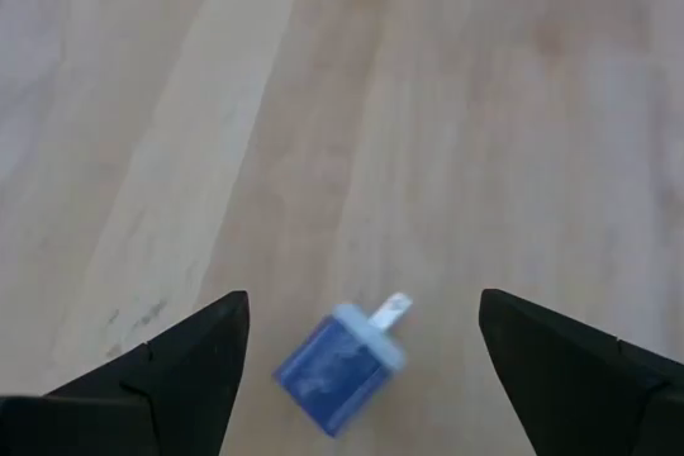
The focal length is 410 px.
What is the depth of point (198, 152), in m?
0.181
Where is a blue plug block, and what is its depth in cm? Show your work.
Position in the image: (337, 359)
Edges: (322, 321), (384, 381)
Span in pixels = √((384 − 322)² + (381 − 321)²) = 86 px
Actual span ≈ 2.6 cm
Depth = focal length × actual span / span in pixels = 410 × 2.6 / 86 = 12.4 cm
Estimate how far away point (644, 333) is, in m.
0.164
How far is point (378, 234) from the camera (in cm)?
17.3
